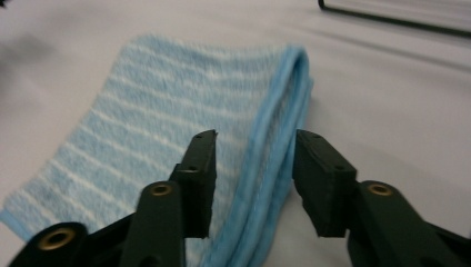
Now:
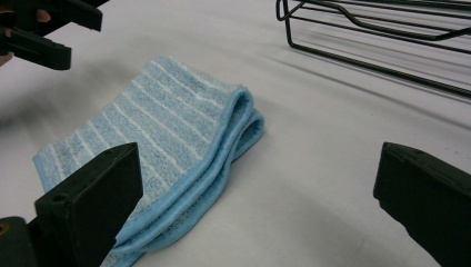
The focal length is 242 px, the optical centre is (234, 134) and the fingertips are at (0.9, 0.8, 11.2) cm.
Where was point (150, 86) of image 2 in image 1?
[139, 76]
